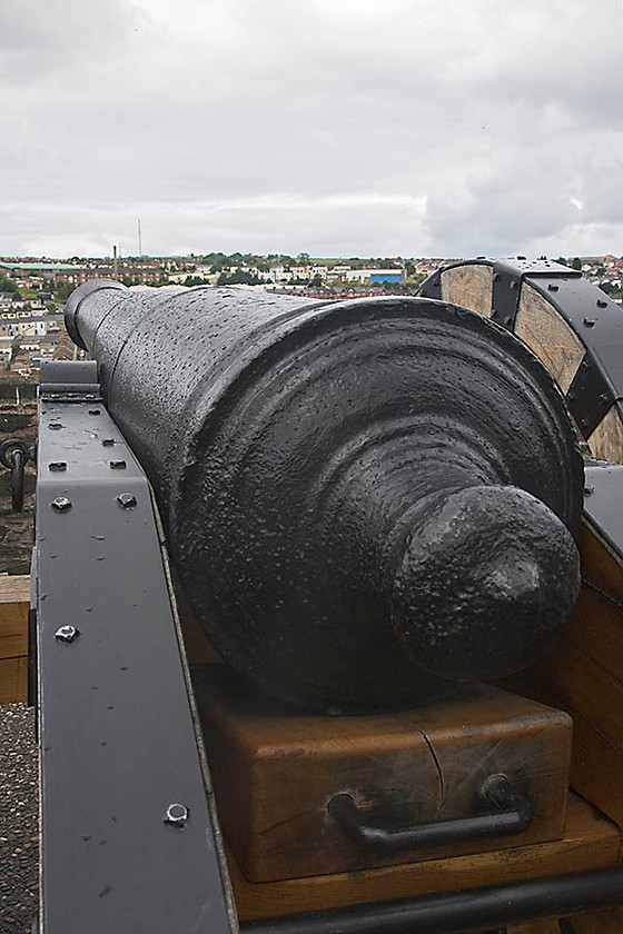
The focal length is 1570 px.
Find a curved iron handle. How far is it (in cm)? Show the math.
Position in the image: (441, 831)
Opposite edges: (343, 828), (532, 813)
Size in the image = sqrt((532 - 343)**2 + (828 - 813)**2) = 190 px
True size ~ 16.4 cm
Depth = focal length * true size / size in the image = 1570 * 16.4 / 190 = 135.5 cm
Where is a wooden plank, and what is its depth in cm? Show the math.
Position in the image: (374, 772)
Opposite edges: (214, 782), (567, 762)
Size in the image = sqrt((567 - 214)**2 + (782 - 762)**2) = 354 px
True size ~ 31.3 cm
Depth = focal length * true size / size in the image = 1570 * 31.3 / 354 = 138.8 cm
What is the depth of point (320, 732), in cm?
137.8
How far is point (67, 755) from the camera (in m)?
1.245
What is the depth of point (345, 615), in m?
1.331
